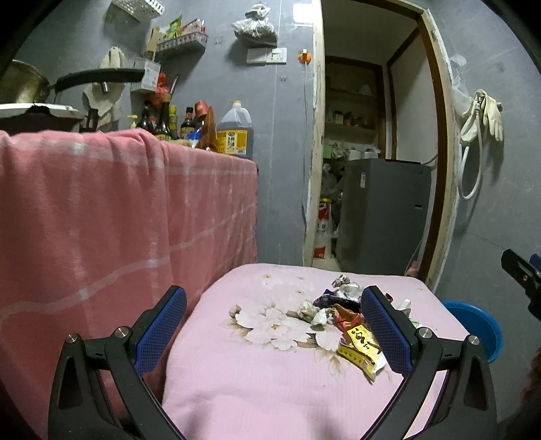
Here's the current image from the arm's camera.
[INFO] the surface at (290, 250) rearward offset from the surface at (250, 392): 71 cm
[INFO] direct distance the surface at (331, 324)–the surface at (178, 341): 21 cm
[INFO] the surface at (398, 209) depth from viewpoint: 112 cm
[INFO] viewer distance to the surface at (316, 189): 80 cm
